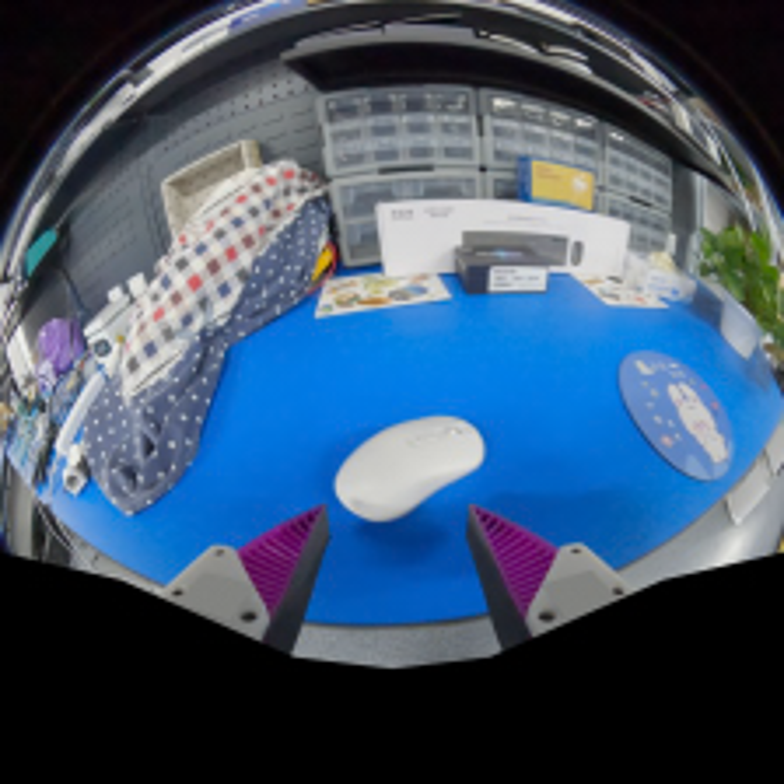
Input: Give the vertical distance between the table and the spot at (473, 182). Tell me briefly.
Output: Relative to the table, the height of the spot at (473, 182) is 17.0 cm.
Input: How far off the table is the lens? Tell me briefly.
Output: The camera is 21.4 cm above the table.
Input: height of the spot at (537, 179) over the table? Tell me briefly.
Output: Measured up from the table, the spot at (537, 179) is at 19.2 cm.
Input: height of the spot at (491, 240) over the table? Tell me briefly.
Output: Relative to the table, the height of the spot at (491, 240) is 6.6 cm.
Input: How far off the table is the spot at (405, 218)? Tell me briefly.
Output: Relative to the table, the height of the spot at (405, 218) is 11.1 cm.
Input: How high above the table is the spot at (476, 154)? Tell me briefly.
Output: Relative to the table, the height of the spot at (476, 154) is 22.8 cm.
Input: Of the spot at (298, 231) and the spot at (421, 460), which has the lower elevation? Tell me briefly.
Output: Of the spot at (298, 231) and the spot at (421, 460), the spot at (421, 460) is lower.
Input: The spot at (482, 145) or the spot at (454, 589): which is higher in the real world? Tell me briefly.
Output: Of the spot at (482, 145) and the spot at (454, 589), the spot at (482, 145) is higher.
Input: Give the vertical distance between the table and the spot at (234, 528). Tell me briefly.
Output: Measured up from the table, the spot at (234, 528) is at 0.0 cm.
